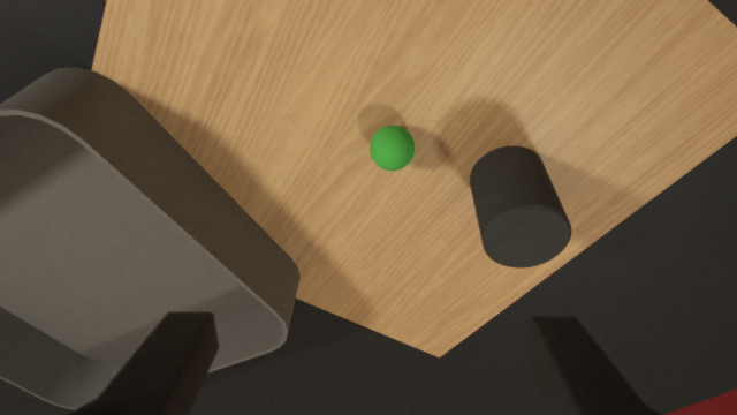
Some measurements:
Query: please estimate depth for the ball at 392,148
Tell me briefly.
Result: 236 millimetres from the camera.
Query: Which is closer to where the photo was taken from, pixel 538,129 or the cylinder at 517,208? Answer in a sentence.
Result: The cylinder at 517,208 is in front.
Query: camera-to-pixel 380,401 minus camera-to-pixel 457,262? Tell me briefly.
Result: Something like 131 millimetres.
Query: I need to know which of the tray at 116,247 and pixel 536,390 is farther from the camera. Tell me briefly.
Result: Probably pixel 536,390.
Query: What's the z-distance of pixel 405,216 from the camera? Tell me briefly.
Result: Approximately 295 millimetres.
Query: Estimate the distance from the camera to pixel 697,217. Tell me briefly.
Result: Roughly 284 millimetres.
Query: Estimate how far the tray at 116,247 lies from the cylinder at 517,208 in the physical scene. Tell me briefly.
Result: Roughly 276 millimetres in a straight line.
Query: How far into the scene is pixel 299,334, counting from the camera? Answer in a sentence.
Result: That's 386 millimetres.
